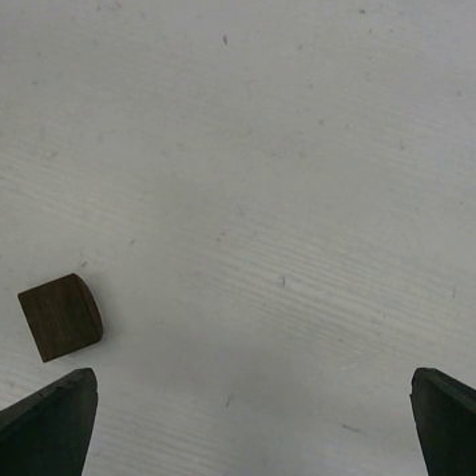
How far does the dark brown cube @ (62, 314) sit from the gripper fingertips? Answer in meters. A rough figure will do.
0.14 m
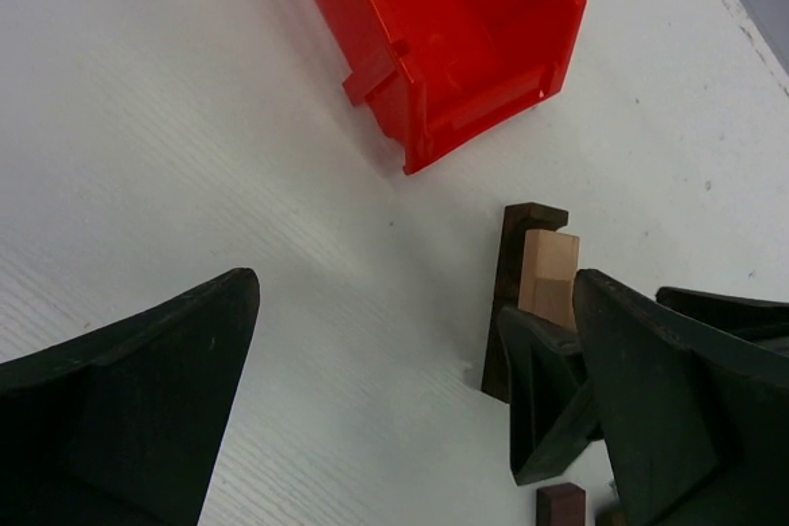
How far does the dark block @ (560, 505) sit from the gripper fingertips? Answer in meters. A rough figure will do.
0.27 m
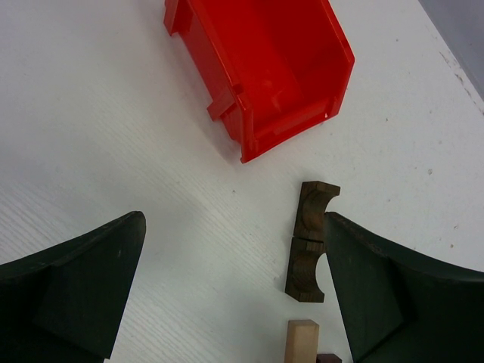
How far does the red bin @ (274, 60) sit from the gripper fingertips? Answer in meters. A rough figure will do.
0.23 m
